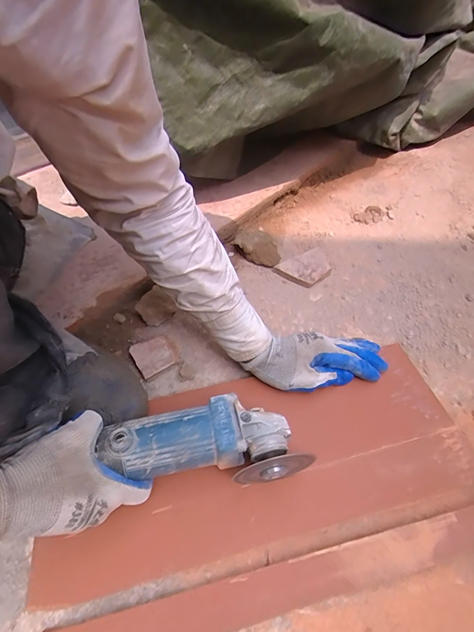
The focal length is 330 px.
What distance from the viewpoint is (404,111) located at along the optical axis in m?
0.766

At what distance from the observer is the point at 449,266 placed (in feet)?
2.031

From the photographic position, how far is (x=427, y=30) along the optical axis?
2.020ft

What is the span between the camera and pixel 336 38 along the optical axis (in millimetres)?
482

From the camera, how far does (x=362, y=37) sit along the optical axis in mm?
505

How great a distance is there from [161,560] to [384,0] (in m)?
0.899

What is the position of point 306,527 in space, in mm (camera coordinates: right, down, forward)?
(74, 224, 353)

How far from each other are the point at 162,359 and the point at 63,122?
1.034ft

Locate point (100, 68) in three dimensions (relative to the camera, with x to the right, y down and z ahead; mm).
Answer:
(-85, -153, 206)

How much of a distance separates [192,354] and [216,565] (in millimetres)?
264

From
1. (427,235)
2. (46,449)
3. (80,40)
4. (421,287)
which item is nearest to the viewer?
(80,40)

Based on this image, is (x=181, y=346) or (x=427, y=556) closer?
(x=427, y=556)

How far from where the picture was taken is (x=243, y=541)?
1.130 feet

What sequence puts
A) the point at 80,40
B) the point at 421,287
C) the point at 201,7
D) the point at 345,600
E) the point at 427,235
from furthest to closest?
the point at 427,235
the point at 421,287
the point at 201,7
the point at 345,600
the point at 80,40

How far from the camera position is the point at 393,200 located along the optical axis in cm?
76.2

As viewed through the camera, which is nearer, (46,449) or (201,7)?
(46,449)

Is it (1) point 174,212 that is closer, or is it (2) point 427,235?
(1) point 174,212

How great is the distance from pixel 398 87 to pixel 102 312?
685 millimetres

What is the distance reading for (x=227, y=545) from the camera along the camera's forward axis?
342 mm

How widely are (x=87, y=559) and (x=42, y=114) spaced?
1.299 ft

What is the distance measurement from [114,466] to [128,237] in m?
0.237

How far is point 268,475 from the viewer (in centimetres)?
34.0

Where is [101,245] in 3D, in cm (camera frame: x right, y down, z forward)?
(-25.3, -13.1, 61.8)
